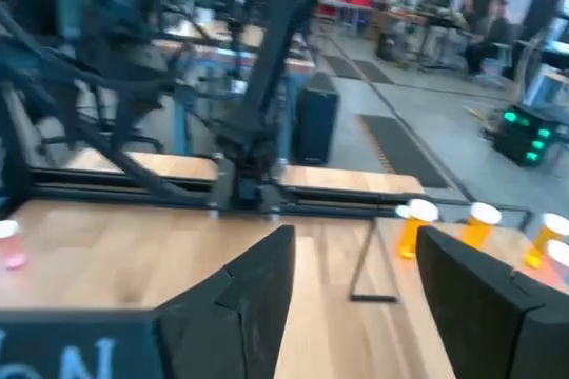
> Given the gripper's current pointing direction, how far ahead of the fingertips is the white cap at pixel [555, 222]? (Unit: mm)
221 mm
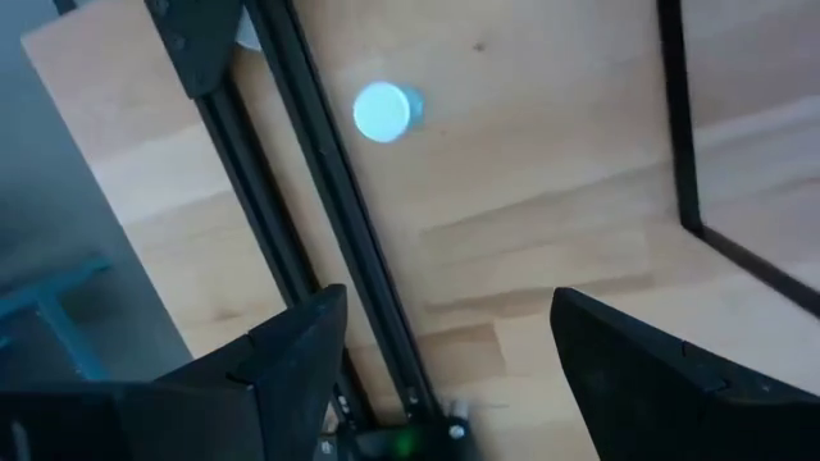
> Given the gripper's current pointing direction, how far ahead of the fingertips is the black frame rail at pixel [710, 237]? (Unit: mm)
134 mm
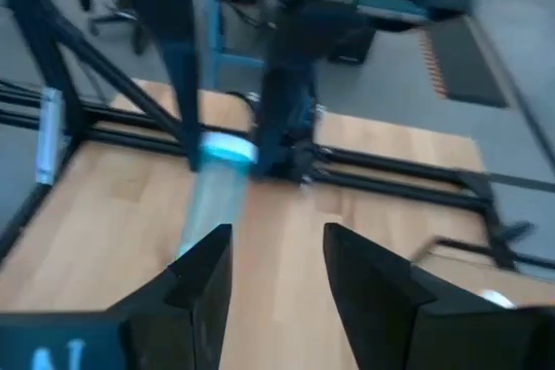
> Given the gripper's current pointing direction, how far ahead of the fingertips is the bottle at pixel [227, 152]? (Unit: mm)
46 mm
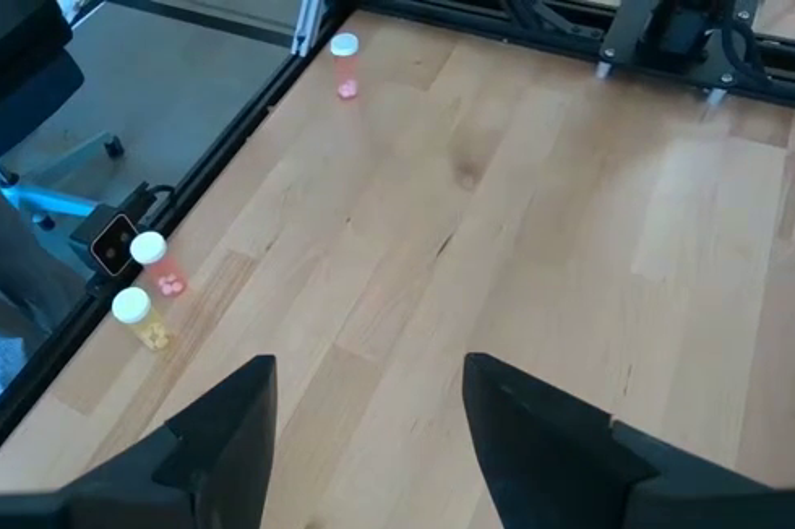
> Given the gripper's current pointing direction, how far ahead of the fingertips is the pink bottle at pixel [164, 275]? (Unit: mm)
328 mm
